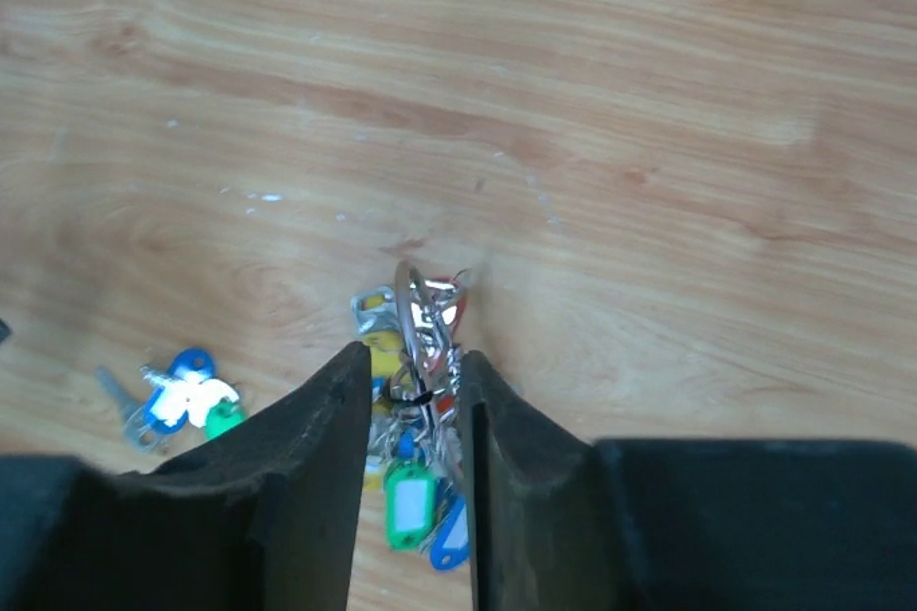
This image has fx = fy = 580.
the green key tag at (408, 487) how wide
0.022 meters
